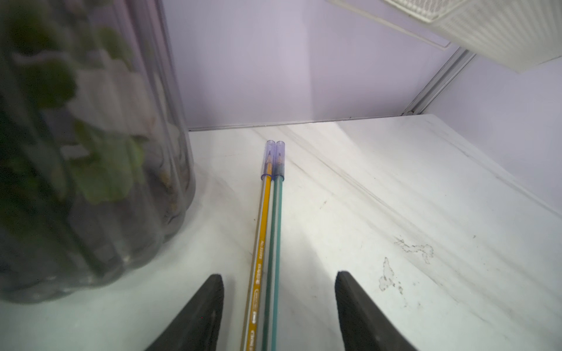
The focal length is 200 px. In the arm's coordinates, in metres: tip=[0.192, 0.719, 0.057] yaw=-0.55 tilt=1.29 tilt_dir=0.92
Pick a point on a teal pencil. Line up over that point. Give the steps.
Teal pencil: at (270, 313)
Spot straight below the gripper: (261, 302)
Gap right in the picture ≈ 0.005 m
Gap up in the picture ≈ -0.005 m
Picture right, in the arm's axes = (cos(yaw), sin(yaw)) = (cos(-0.55), sin(-0.55)) = (0.853, -0.523)
Picture up, in the arm's axes = (-sin(yaw), cos(yaw)) = (0.523, 0.853)
Move = gap right · picture right + gap up · picture up = 0.005 · (0.853, -0.523) + (-0.005) · (0.523, 0.853) = (0.002, -0.007) m
Goal = tip + move = (0.192, 0.719) + (0.002, -0.007) = (0.194, 0.712) m
Distance to move = √(0.002² + (-0.007)²) = 0.007 m
Lined up before the move (within 0.02 m)? 0.007 < 0.02, so yes
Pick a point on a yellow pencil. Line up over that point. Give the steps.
Yellow pencil: at (254, 289)
Spot straight below the gripper: (261, 302)
Gap right in the picture ≈ -0.005 m
Gap up in the picture ≈ 0.006 m
Picture right, in the arm's axes = (cos(yaw), sin(yaw)) = (cos(-0.55), sin(-0.55)) = (0.853, -0.523)
Picture up, in the arm's axes = (-sin(yaw), cos(yaw)) = (0.523, 0.853)
Move = gap right · picture right + gap up · picture up = -0.005 · (0.853, -0.523) + 0.006 · (0.523, 0.853) = (-0.001, 0.008) m
Goal = tip + move = (0.192, 0.719) + (-0.001, 0.008) = (0.191, 0.727) m
Distance to move = √((-0.001)² + 0.008²) = 0.008 m
Lined up before the move (within 0.02 m)? 0.008 < 0.02, so yes
